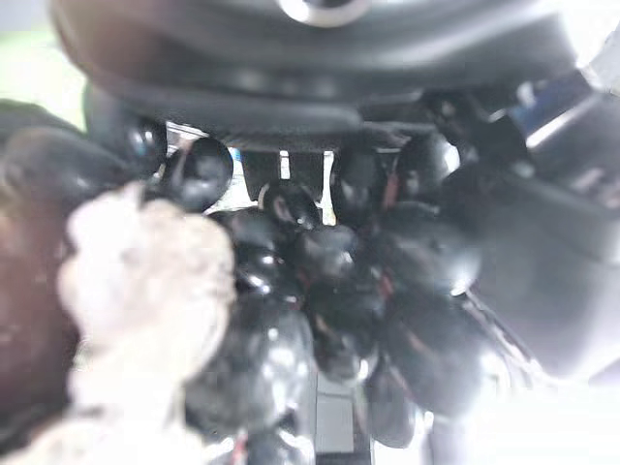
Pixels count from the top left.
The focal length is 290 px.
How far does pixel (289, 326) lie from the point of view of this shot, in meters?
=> 0.063 m.
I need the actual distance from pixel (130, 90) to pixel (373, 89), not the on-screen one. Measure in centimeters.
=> 4.6 cm.
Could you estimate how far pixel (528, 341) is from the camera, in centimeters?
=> 7.0 cm.
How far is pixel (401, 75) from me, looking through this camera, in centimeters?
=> 5.3 cm.
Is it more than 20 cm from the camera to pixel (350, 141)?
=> No.
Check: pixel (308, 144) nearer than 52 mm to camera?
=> No.
